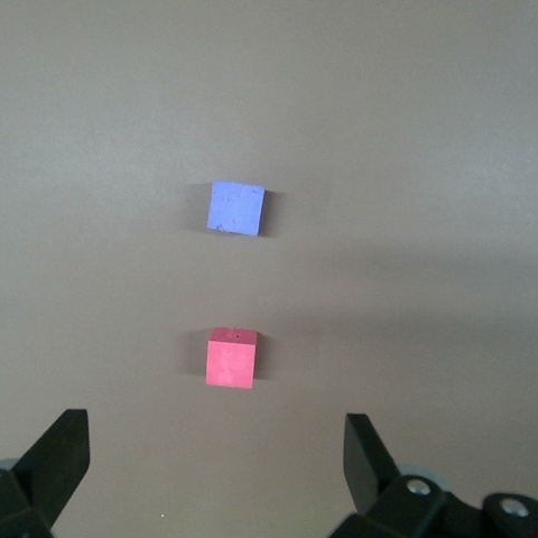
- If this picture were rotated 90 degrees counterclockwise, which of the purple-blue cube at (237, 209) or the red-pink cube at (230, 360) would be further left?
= the purple-blue cube
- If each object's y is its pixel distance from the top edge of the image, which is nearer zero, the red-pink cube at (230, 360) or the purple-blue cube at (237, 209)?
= the purple-blue cube
